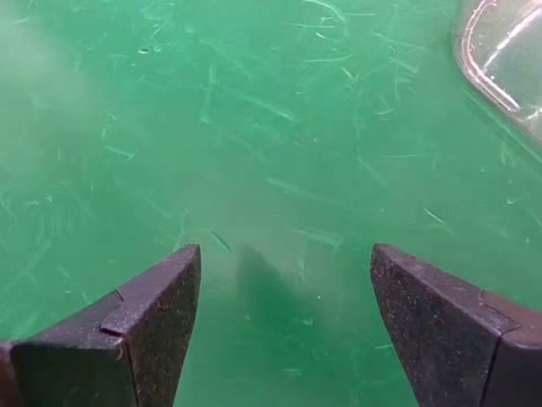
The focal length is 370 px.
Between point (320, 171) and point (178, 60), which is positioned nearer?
point (320, 171)

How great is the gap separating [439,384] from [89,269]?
0.134m

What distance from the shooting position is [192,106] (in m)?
0.157

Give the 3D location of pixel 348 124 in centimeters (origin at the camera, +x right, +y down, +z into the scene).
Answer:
(2.9, -2.9, 13.8)

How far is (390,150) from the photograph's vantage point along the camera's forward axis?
13.2 cm

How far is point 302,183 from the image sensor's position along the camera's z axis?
0.137m

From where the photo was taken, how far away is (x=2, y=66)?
193 millimetres

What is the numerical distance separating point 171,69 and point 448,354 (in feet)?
0.496

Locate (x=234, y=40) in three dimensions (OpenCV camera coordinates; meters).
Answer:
(-0.016, -0.071, 0.160)

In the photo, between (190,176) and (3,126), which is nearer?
(190,176)

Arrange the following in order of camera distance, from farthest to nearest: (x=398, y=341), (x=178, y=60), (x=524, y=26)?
(x=178, y=60)
(x=524, y=26)
(x=398, y=341)

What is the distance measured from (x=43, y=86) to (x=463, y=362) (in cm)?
20.9

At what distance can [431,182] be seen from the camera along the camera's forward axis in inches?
4.97

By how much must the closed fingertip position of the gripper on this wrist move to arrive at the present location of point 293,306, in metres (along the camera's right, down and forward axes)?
(0.001, 0.017, 0.018)

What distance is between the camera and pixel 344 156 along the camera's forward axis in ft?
0.446

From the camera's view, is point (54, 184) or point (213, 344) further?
point (54, 184)

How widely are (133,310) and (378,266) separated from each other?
69 millimetres

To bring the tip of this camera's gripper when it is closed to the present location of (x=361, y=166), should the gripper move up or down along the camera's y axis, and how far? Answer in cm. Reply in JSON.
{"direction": "up", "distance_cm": 3.2}

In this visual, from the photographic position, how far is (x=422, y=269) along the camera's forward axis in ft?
0.289

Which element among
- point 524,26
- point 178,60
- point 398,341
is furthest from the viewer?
point 178,60

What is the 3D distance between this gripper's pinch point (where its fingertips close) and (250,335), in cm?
3.7

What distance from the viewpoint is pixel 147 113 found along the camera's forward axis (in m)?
0.162

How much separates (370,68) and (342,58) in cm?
1.2

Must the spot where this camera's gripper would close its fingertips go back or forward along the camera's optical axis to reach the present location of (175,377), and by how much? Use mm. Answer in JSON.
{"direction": "back", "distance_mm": 26}

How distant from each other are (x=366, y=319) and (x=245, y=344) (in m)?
0.042

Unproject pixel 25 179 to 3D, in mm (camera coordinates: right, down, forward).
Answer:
(-117, -12, 171)

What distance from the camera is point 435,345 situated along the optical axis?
7.9 centimetres
